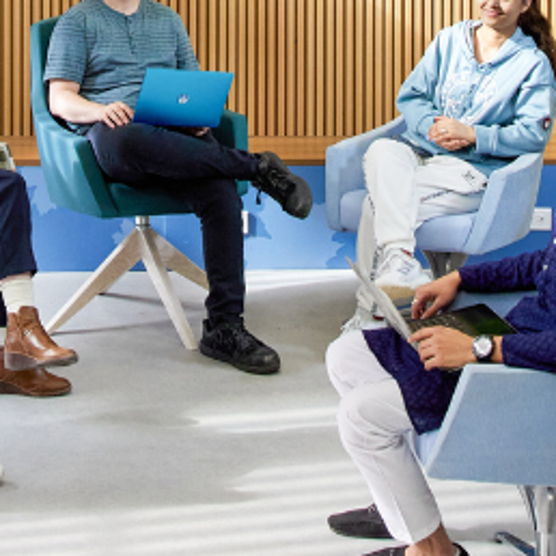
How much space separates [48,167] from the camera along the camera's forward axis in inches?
192

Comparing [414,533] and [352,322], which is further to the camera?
[352,322]

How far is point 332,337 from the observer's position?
4935mm

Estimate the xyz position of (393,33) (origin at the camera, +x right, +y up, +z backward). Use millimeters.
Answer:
(563, 1191, -6546)

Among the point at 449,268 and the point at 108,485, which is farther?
the point at 449,268

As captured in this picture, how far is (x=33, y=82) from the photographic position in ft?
16.0

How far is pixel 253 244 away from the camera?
5949 mm

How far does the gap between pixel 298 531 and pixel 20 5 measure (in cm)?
389

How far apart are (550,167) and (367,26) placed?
3.94ft

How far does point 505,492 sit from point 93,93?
88.4 inches

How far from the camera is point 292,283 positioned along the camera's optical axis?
5.76m

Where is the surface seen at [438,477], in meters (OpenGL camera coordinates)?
(0.30, -0.37, -2.58)

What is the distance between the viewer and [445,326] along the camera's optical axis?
265 centimetres

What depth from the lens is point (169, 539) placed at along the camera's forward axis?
3124 mm

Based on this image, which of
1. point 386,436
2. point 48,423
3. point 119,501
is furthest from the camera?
point 48,423

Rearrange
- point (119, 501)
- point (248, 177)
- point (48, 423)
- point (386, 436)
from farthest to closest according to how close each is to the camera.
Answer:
1. point (248, 177)
2. point (48, 423)
3. point (119, 501)
4. point (386, 436)

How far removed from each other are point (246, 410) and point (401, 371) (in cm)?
145

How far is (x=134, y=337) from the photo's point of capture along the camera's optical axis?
4928 mm

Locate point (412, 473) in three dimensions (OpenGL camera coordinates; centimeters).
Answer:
(27, -39, -277)

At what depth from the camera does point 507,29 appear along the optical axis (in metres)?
4.82

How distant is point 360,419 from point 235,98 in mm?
4037

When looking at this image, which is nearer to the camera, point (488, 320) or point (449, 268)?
point (488, 320)

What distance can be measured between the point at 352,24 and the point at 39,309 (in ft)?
7.49
